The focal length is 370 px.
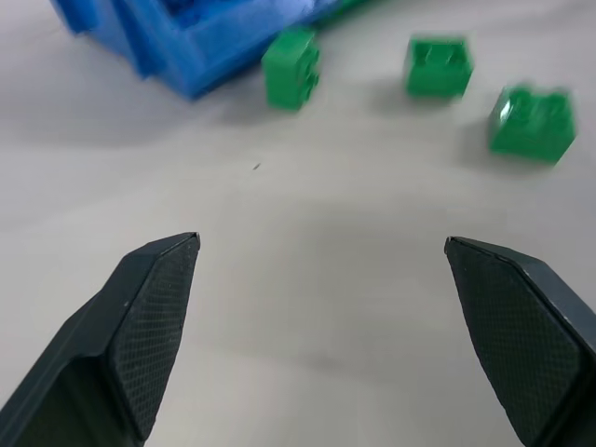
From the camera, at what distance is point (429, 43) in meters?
0.214

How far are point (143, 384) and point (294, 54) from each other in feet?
0.615

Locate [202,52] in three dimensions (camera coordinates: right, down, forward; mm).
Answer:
(-54, -97, 206)

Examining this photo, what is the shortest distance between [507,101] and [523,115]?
12mm

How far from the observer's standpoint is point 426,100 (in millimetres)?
217

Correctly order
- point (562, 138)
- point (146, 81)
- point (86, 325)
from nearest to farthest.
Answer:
point (86, 325)
point (562, 138)
point (146, 81)

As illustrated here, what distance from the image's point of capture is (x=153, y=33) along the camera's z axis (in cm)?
21.2

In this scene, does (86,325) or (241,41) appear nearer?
(86,325)

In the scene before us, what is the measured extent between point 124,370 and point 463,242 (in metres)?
0.085

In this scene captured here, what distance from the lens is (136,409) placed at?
0.063 m

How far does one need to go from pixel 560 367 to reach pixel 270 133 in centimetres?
18.0

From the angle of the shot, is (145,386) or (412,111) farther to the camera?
(412,111)

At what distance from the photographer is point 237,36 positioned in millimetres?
214

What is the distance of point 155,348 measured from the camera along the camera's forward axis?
0.071 metres

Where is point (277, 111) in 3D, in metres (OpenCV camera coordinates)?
(-0.012, -0.069, 0.223)

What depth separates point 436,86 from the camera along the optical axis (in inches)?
8.39

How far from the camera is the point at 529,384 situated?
6.7cm

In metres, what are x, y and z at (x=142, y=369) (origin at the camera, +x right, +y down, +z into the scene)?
(-0.028, 0.026, 0.065)

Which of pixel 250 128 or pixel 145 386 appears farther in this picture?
pixel 250 128

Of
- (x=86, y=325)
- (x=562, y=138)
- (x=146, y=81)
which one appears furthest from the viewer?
(x=146, y=81)

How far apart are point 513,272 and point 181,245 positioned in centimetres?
7.3

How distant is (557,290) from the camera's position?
2.66 inches
